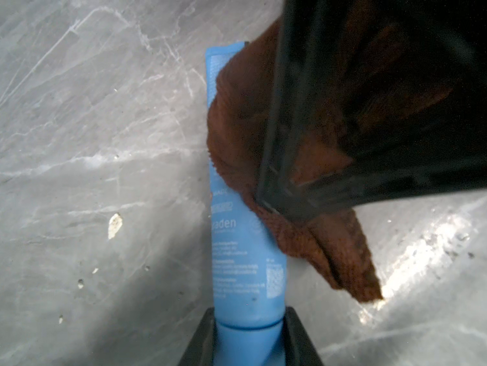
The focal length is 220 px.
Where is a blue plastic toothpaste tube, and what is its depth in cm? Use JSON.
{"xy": [248, 257], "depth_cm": 8.8}
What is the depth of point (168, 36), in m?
0.137
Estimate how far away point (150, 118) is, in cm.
13.0
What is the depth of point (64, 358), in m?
0.119
